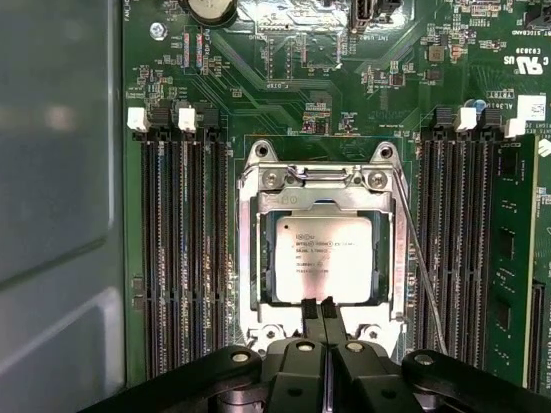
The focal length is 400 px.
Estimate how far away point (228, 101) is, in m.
0.177
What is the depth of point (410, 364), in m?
0.107
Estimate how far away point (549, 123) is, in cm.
18.0
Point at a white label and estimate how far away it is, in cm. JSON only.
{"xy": [532, 105], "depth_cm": 17.9}
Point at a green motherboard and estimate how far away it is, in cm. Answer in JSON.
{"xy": [310, 78], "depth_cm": 17.7}
